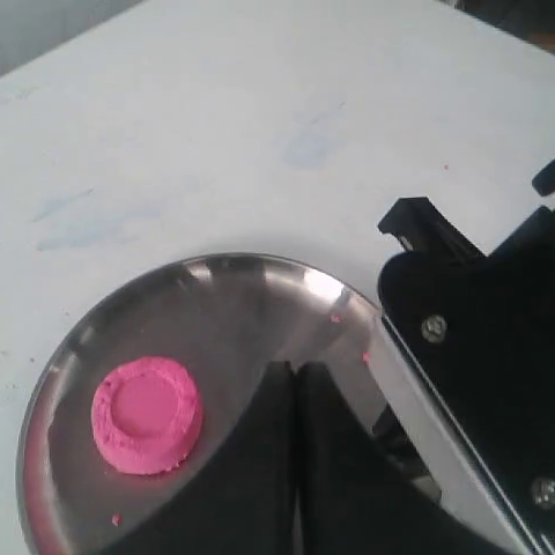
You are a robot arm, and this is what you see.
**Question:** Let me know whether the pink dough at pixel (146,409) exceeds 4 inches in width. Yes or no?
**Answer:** no

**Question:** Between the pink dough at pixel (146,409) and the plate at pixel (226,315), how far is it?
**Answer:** I'd say 3.9 inches.

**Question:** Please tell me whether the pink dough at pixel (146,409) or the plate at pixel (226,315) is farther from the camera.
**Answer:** The plate is more distant.

